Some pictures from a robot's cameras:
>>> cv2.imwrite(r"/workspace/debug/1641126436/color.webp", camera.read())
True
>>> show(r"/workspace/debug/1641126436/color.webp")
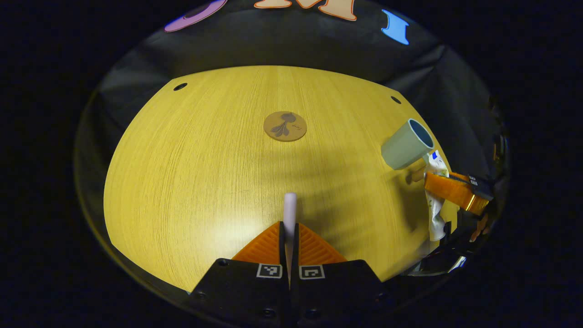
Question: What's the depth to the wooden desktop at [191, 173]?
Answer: about 18.9 cm

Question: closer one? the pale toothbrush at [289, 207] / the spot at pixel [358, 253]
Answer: the pale toothbrush at [289, 207]

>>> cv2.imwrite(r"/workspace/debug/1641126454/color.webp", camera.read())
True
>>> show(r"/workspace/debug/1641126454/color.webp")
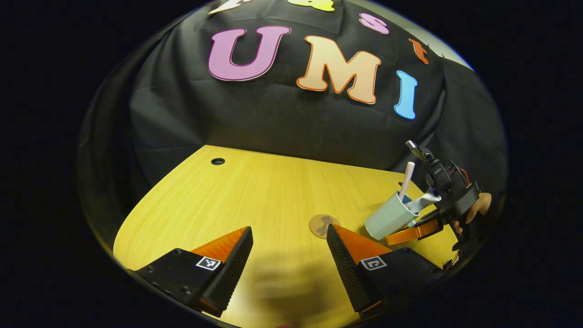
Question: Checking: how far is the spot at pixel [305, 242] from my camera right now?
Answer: about 28.6 cm

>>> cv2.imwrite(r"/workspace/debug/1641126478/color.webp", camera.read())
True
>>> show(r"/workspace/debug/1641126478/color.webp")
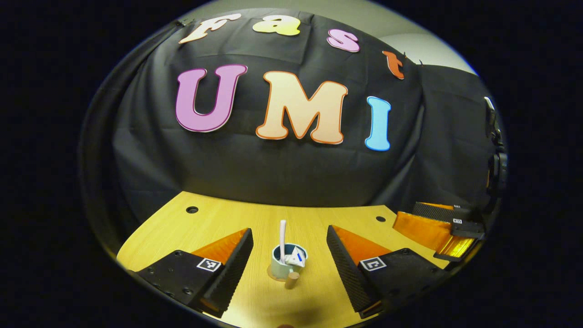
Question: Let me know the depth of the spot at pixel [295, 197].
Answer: about 64.4 cm

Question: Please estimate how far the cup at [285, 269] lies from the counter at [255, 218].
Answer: about 31.0 cm

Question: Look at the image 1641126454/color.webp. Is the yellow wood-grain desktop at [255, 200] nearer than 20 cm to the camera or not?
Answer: no

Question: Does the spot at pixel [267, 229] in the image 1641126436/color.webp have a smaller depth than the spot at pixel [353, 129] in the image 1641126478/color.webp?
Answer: yes

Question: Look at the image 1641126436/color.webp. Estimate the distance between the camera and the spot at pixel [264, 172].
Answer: about 20.6 cm

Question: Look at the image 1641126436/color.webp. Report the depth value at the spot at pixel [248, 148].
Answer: about 22.1 cm

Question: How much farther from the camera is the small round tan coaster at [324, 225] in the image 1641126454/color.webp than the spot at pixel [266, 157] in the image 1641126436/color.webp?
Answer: 12.1 cm

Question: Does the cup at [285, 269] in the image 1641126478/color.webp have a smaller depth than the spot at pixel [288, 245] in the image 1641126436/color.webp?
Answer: no

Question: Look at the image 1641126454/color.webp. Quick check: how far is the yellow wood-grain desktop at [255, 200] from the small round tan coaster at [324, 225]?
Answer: about 19.6 cm

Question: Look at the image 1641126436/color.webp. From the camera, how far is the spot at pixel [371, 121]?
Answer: about 30.0 cm

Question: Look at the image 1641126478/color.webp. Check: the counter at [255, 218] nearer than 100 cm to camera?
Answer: yes

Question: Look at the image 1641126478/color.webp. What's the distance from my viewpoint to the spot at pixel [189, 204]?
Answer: about 48.6 cm

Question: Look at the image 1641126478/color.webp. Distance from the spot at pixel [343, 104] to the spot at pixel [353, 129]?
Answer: about 12.8 cm

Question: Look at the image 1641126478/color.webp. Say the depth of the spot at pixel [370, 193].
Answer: about 73.2 cm

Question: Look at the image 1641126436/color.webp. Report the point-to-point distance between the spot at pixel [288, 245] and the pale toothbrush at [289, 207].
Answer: about 4.2 cm

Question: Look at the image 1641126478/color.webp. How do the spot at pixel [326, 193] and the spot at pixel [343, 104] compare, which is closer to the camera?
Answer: the spot at pixel [343, 104]

